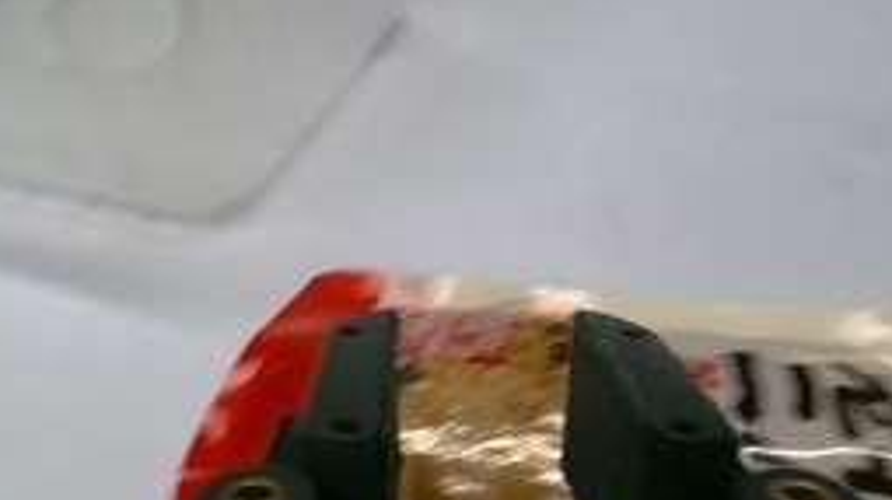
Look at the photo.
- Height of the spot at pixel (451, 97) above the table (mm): 0
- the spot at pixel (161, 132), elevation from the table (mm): 35
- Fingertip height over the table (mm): 43
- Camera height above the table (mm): 134
